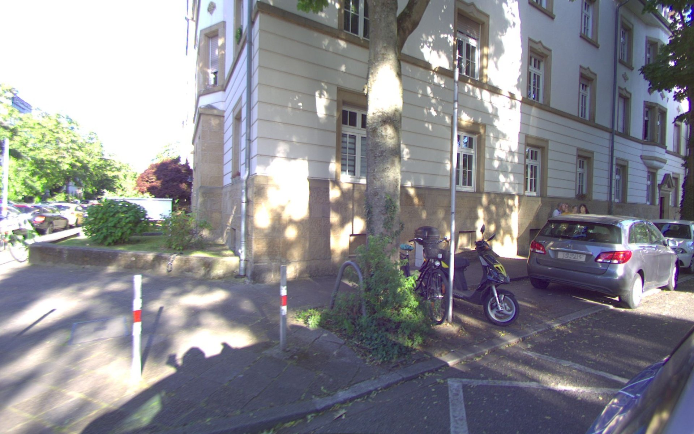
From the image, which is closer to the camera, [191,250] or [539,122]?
[191,250]

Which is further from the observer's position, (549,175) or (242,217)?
(549,175)

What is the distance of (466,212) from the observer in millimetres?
10221

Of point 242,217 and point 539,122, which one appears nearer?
point 242,217

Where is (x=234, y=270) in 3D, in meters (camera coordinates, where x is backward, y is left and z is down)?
(-7.21, 2.17, 1.12)

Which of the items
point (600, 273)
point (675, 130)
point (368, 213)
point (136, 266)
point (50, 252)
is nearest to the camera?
point (368, 213)

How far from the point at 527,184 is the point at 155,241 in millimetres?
11780

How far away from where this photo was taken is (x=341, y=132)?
786cm

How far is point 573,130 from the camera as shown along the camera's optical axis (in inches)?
544

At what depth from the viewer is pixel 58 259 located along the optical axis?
8.12 m

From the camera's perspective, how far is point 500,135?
11160 mm

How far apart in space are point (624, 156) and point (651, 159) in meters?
3.31

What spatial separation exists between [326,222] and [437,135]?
4.11m

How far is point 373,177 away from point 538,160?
1048 centimetres

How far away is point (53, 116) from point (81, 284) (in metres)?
46.9

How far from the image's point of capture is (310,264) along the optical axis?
7436 millimetres

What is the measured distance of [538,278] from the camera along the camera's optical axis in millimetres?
7336

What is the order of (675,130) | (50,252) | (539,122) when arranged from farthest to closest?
1. (675,130)
2. (539,122)
3. (50,252)

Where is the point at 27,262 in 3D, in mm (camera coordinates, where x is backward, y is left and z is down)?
(-8465, 7425, 1113)

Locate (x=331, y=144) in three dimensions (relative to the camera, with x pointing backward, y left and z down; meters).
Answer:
(-7.68, 0.23, -1.41)

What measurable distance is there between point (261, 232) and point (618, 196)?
55.9 ft

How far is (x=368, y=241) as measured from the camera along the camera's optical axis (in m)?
4.42

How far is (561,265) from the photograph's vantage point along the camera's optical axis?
664 centimetres
